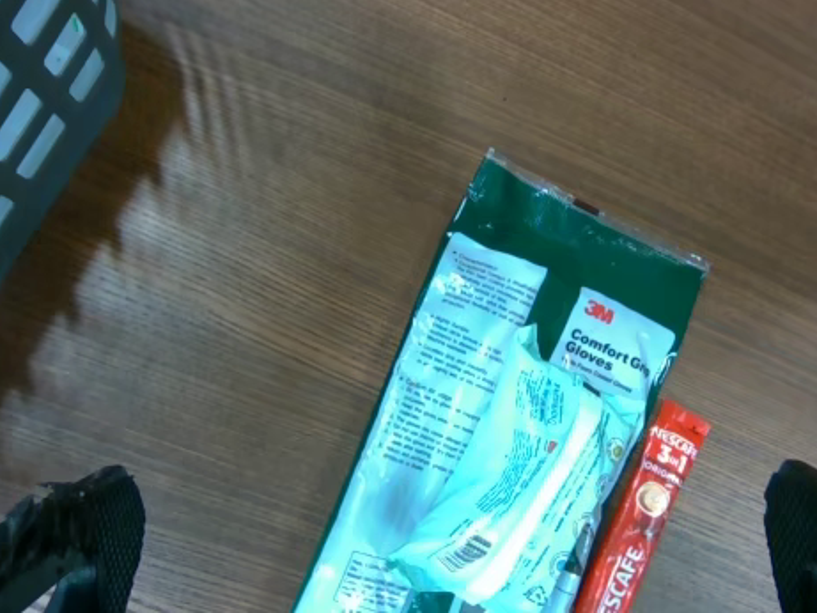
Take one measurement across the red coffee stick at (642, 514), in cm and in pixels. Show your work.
True size ≈ 2.6 cm
Opposite edges: (621, 505), (665, 525)
Size in the image = √((665 − 621)² + (525 − 505)²) = 48 px
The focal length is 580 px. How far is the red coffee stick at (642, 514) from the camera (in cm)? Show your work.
Distance = focal length × true size / size in the image = 580 × 2.6 / 48 = 31.4 cm
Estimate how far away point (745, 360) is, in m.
0.328
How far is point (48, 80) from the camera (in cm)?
20.9
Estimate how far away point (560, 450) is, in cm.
24.9
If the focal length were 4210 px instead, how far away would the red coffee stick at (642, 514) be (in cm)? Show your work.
Distance = focal length × true size / size in the image = 4210 × 2.6 / 48 = 228.0 cm
